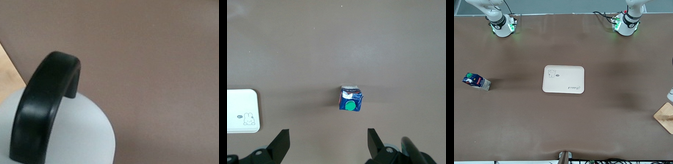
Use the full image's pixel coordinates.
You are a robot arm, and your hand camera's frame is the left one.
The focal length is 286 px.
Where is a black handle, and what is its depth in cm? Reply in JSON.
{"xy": [44, 109], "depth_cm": 12.7}
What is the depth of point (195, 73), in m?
0.562
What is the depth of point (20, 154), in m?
0.132
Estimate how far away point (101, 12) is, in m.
0.516
